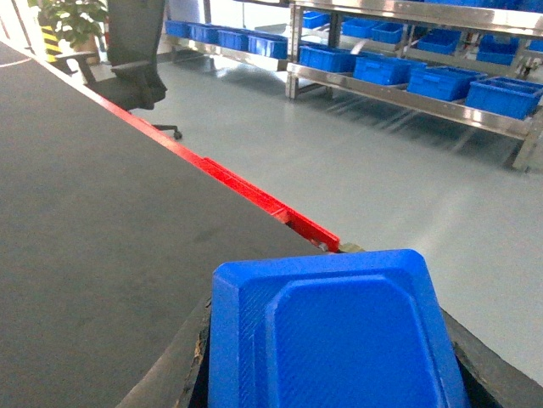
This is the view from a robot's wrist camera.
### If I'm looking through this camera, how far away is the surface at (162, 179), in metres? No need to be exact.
0.61 metres

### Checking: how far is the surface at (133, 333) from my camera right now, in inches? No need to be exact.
14 inches

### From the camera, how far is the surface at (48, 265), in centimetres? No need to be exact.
43 centimetres

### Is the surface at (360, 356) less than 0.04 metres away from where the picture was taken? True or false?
False

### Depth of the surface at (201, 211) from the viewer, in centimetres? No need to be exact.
53 centimetres

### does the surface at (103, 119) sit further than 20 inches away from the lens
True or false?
True

